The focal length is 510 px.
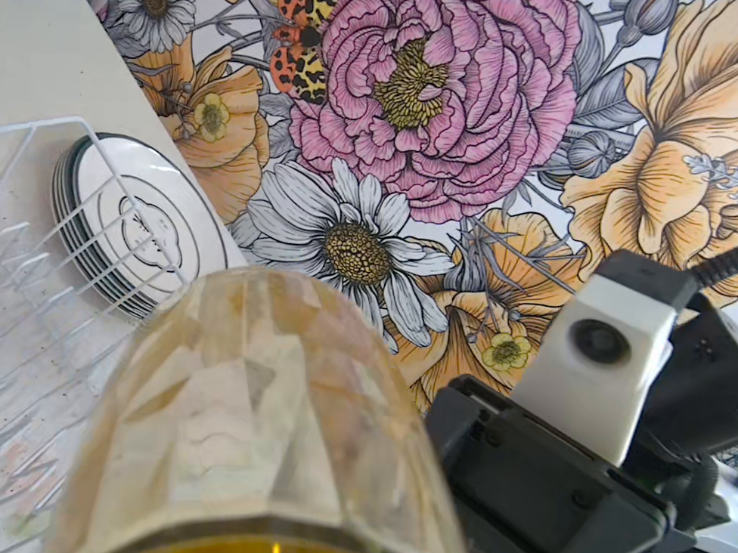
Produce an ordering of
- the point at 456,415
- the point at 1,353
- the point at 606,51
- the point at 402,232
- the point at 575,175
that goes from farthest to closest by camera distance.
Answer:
the point at 402,232, the point at 575,175, the point at 606,51, the point at 1,353, the point at 456,415

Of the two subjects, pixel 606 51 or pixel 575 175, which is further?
pixel 575 175

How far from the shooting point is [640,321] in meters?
0.214

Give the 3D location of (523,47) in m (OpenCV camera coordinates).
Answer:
(0.173, -0.252, 0.672)

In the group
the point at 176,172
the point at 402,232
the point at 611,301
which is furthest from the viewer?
the point at 402,232

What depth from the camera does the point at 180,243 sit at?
0.542 m

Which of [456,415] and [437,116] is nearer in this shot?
[456,415]

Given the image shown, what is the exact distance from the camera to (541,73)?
0.679m

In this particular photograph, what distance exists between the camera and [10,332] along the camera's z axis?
0.344 metres

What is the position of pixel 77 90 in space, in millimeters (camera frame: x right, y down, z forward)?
(-338, -204, 542)

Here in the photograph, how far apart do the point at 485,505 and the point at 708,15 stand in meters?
0.607

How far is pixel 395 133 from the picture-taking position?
71.8 centimetres

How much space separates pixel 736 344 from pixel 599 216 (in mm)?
458

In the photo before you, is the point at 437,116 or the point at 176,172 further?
the point at 437,116

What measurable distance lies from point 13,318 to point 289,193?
464 mm

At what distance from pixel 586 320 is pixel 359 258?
570 mm

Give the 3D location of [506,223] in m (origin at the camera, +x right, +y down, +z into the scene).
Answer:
(0.173, -0.065, 0.741)

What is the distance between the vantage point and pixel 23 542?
0.959 feet

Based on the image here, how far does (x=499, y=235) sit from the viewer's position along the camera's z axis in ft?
2.449

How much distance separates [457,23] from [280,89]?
0.234 metres

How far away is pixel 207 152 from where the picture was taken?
29.83 inches

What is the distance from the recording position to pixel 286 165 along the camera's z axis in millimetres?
749

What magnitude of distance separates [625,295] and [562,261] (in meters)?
0.551
